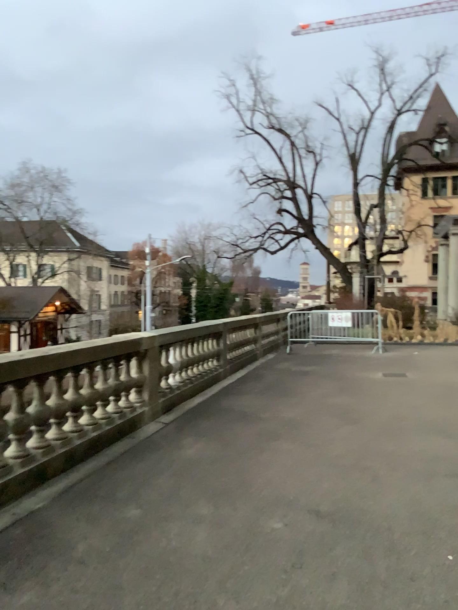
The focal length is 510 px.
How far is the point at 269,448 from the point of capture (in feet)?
16.2

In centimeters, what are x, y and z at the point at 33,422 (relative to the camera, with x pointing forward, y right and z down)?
(412, -159, 101)

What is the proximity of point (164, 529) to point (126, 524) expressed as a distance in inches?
10.6

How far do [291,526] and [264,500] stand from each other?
0.45 metres

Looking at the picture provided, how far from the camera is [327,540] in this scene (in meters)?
3.05

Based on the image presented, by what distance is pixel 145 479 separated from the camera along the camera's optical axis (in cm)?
415

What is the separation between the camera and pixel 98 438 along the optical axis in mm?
4836

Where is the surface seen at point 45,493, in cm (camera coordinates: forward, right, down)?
(381, -138, 147)

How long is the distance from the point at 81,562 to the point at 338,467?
7.60 feet

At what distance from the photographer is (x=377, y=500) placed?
3.62 metres

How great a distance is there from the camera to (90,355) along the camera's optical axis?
4.80m

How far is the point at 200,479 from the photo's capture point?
4.14 metres

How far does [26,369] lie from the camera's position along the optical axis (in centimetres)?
395

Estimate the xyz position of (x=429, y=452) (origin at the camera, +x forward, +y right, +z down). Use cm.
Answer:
(462, 184, 142)

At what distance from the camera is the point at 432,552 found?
2885 millimetres
